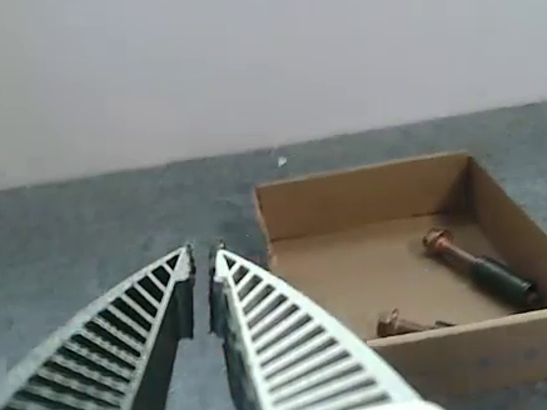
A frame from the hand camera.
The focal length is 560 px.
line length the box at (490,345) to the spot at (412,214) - 150 millimetres
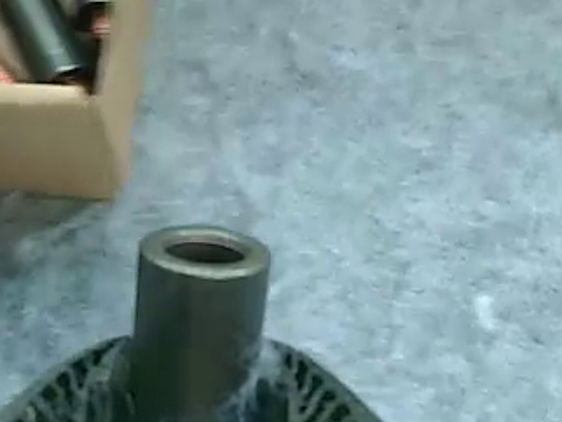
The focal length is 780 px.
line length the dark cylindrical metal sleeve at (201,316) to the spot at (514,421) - 114 millimetres
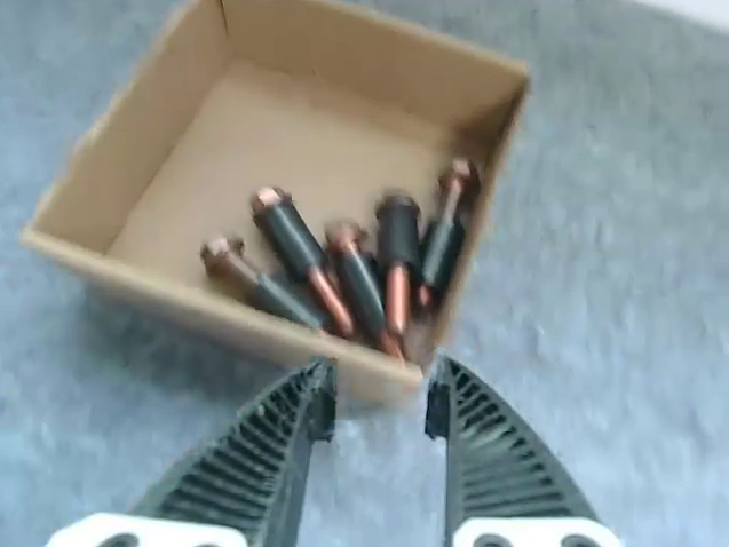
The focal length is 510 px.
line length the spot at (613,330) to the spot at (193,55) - 232 millimetres
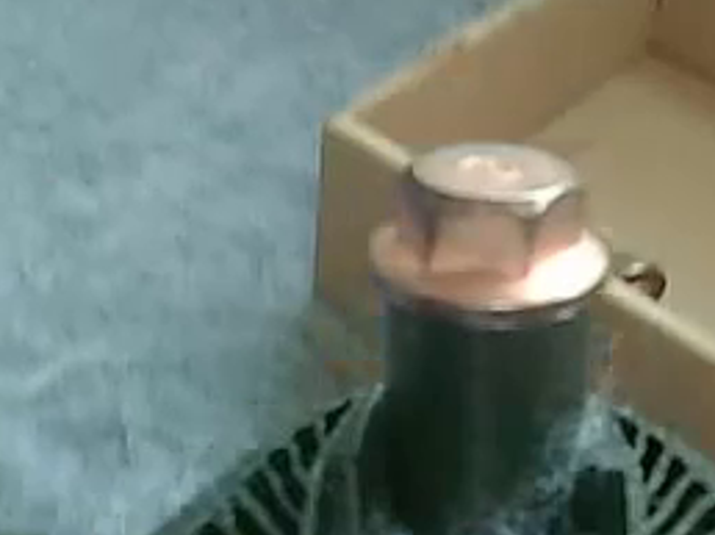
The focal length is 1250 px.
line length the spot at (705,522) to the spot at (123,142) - 238 millimetres
